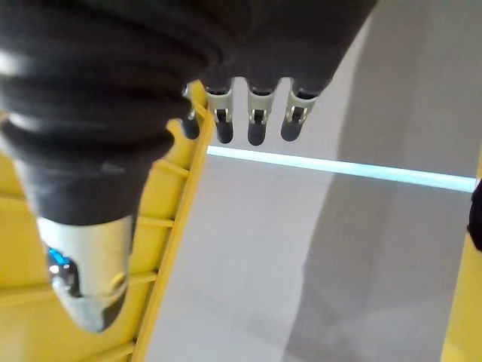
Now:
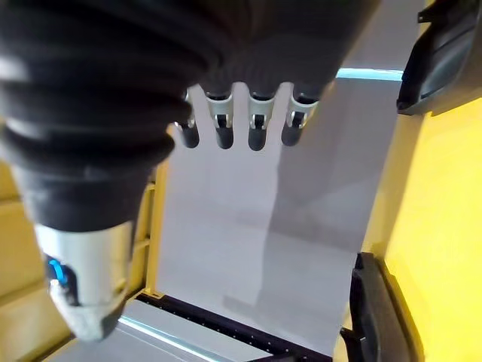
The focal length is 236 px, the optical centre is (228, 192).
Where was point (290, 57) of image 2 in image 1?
on the gripper
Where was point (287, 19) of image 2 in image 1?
on the gripper
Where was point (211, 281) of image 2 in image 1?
out of view
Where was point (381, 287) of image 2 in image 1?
out of view
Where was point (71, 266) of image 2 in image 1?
on the gripper
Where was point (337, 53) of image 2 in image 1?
on the gripper
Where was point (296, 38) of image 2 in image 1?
on the gripper
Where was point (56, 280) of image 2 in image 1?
on the gripper
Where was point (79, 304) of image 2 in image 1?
on the gripper
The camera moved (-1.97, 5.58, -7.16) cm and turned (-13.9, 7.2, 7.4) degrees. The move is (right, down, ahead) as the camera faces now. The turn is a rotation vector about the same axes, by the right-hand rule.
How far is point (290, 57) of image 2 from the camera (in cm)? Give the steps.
Match in image 1: it moves with the camera, so can't triangulate
Estimated depth: about 8.2 cm
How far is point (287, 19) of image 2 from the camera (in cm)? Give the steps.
Match in image 1: it moves with the camera, so can't triangulate
Estimated depth: about 6.9 cm
